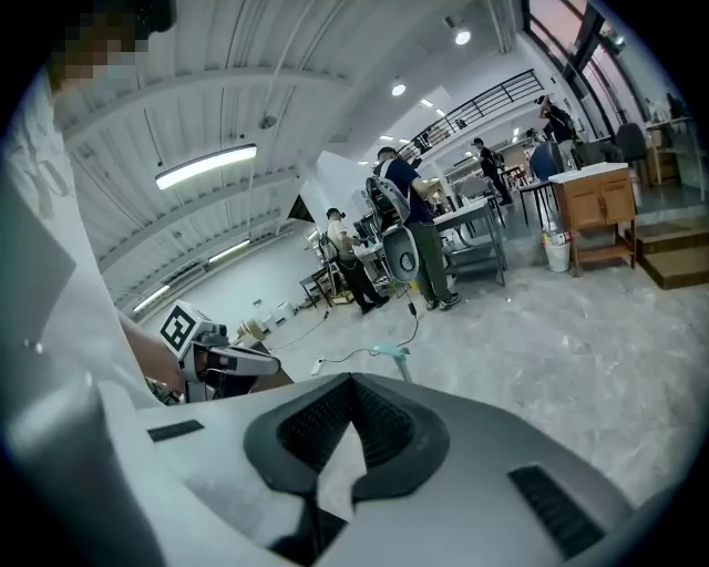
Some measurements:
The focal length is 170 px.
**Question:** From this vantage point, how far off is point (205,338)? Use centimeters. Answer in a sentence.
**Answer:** The distance from the camera to point (205,338) is 19.2 cm.

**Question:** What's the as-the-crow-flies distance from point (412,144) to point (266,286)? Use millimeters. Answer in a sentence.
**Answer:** A string stretched from point (412,144) to point (266,286) would measure 6939 mm.

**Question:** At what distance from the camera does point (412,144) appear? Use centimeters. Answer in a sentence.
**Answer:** Point (412,144) appears at a camera distance of 474.7 cm.

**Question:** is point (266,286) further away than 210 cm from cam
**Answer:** yes

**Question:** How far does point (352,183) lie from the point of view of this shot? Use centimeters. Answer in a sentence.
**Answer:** Point (352,183) has a depth from the camera of 349.3 cm.

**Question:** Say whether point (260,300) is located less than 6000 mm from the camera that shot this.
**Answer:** yes

